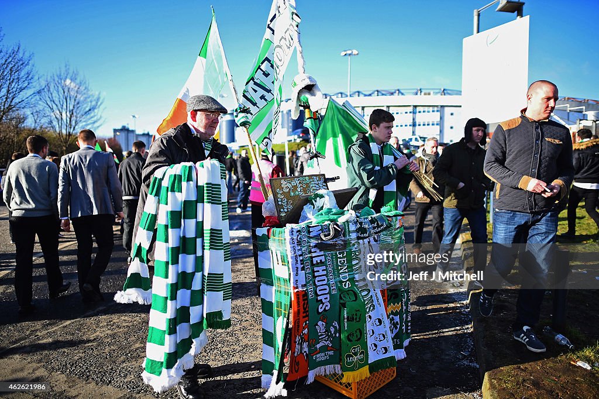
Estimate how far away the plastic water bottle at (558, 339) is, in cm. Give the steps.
Edge pixels: (544, 326), (572, 349)
True size ~ 31.7 cm
Size in pixels = sqrt((572 - 544)**2 + (349 - 326)**2) = 36 px
Focal length ~ 400 px
Distance from the camera = focal length * true size / size in pixels = 400 * 31.7 / 36 = 352.2 cm
